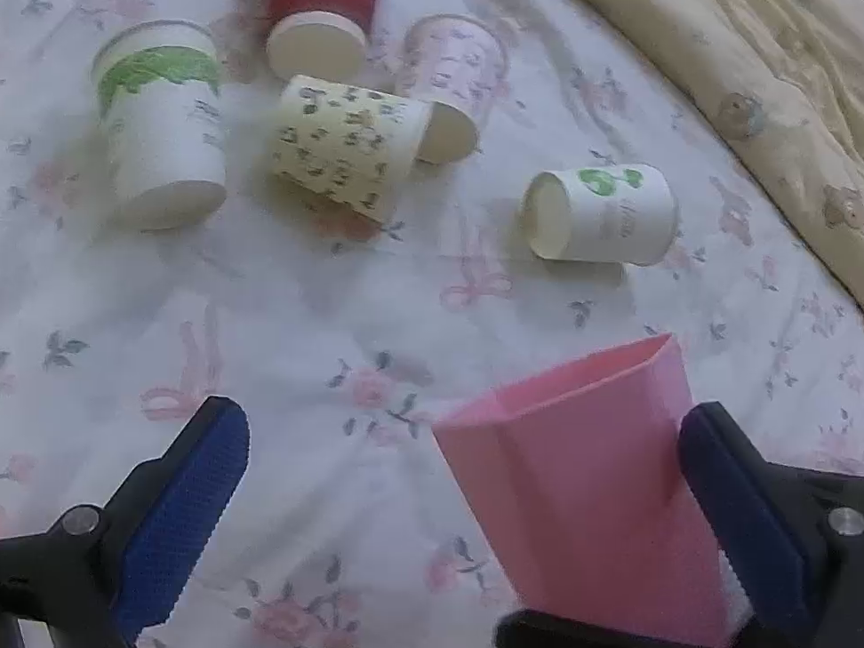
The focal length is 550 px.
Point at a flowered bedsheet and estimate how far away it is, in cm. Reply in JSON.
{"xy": [26, 347], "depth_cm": 18.2}
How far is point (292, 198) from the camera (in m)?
0.282
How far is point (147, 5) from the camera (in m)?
0.287
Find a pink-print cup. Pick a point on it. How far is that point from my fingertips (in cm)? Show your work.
Where the fingertips would meet: pixel (462, 396), depth: about 13.1 cm
Pink-print cup: pixel (456, 61), depth: about 30.2 cm
Forward = object depth - fingertip depth = 30.2 - 13.1 = 17.1 cm
Right of the fingertips: about -0.4 cm
Down from the fingertips: about -14.5 cm
Straight-line distance = sqrt(forward^2 + right^2 + down^2) = sqrt(17.1^2 + (-0.4)^2 + (-14.5)^2) = 22.4 cm
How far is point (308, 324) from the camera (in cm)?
25.9
